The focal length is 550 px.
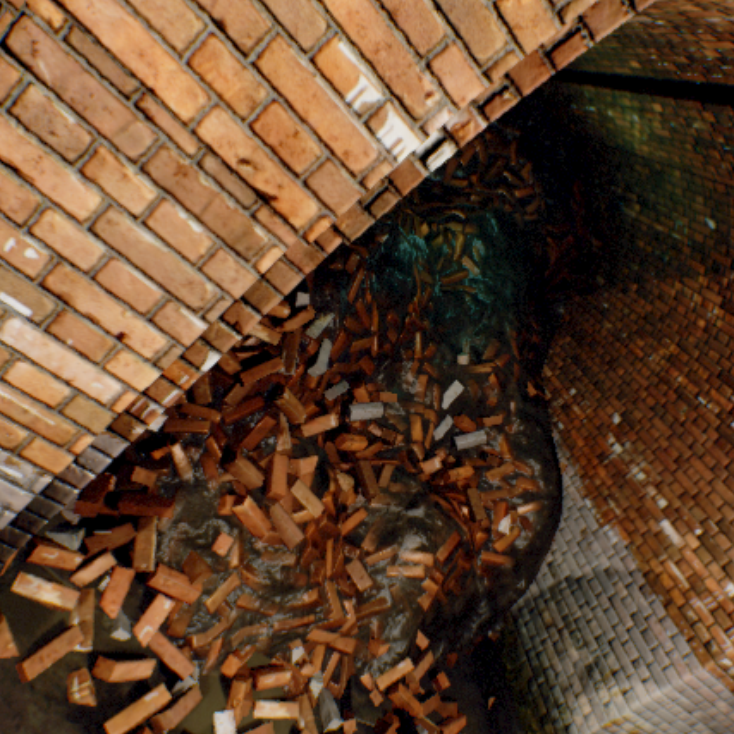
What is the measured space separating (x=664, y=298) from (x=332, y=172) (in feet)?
17.8

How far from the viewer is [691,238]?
200 inches

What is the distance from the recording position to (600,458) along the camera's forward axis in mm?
5662

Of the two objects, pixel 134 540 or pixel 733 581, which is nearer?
pixel 134 540

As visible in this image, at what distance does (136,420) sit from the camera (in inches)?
73.5

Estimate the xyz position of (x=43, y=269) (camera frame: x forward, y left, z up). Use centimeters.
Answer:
(130, 74, 22)

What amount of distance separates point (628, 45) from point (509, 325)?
9.35 feet

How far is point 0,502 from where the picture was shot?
5.32 ft

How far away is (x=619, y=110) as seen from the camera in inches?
191

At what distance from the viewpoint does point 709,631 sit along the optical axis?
13.3 ft

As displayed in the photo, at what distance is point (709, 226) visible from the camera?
4.79 m

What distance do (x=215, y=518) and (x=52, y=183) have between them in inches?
113

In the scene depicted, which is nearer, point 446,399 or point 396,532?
point 396,532

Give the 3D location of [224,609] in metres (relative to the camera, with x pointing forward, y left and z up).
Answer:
(3.70, 0.94, -1.61)

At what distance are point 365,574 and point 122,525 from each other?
2.00 meters

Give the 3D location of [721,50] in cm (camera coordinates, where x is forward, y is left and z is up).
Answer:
(307, -204, 182)

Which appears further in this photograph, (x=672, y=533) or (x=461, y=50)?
(x=672, y=533)

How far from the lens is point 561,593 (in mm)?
5105

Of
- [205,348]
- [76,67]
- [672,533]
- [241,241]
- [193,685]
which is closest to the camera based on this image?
[76,67]

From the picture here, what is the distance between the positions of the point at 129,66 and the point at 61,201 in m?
0.33

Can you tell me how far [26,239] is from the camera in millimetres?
1267

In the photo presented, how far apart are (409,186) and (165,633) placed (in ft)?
10.3

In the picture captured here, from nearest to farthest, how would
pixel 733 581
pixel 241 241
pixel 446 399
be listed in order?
1. pixel 241 241
2. pixel 733 581
3. pixel 446 399
